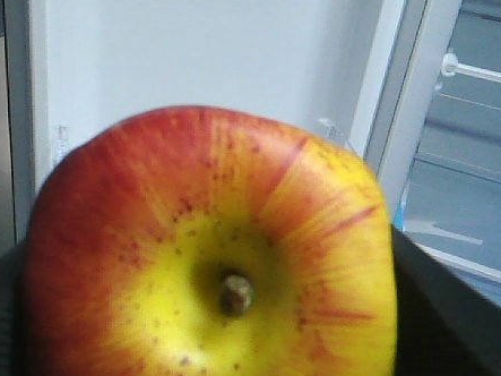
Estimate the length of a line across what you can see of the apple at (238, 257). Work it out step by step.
Physical size: about 6.0 cm
Endpoints: (23, 257), (392, 257)
Size in pixels = 392 - 23 = 369 px
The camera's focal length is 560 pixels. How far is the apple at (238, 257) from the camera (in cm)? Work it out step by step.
Distance from the camera = focal length * physical size / size in pixels = 560 * 6.0 / 369 = 9.1 cm
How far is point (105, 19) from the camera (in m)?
0.48
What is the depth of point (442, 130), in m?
1.02
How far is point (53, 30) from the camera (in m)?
0.45
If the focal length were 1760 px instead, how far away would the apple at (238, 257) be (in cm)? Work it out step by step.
Distance from the camera = focal length * physical size / size in pixels = 1760 * 6.0 / 369 = 28.6 cm
